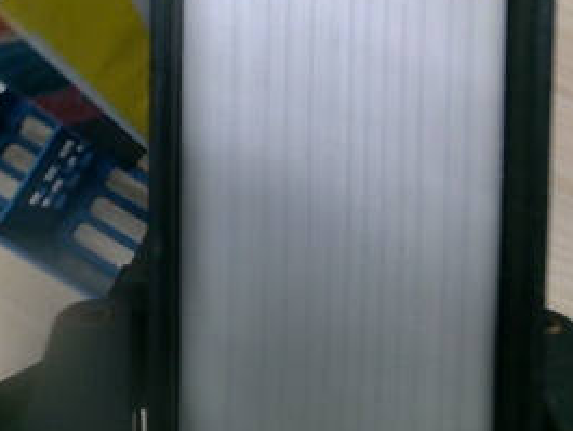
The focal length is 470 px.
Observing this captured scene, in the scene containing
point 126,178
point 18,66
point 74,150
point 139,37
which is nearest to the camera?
point 18,66

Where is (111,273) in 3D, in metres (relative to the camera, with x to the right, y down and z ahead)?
(-0.132, 0.044, 0.342)

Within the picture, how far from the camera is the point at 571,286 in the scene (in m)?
0.38

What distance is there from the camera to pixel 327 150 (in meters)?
0.06

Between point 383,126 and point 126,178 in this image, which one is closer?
point 383,126

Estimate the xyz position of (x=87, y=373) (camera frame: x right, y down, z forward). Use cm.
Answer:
(-2.8, 2.2, 6.3)

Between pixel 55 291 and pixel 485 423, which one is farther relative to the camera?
pixel 55 291

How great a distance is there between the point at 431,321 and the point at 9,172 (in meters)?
0.37

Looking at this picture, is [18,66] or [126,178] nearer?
[18,66]

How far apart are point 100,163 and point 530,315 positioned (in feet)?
1.11

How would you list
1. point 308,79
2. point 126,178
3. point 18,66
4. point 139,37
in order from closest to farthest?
1. point 308,79
2. point 18,66
3. point 139,37
4. point 126,178

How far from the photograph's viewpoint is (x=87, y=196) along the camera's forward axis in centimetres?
34.7

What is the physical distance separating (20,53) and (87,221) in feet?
0.65

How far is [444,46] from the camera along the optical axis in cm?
5.8

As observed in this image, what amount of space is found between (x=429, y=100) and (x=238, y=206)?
0.03 metres

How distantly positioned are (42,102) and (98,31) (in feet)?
0.16

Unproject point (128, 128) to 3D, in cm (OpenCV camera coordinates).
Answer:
(-9.3, -5.1, 26.9)

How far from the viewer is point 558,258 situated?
37.6 cm

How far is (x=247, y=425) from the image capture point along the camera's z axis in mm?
60

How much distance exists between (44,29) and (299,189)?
14.3cm

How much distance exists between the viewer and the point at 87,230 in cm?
34.9

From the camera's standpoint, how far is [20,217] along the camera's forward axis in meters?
0.28

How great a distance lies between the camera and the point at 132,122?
262 mm
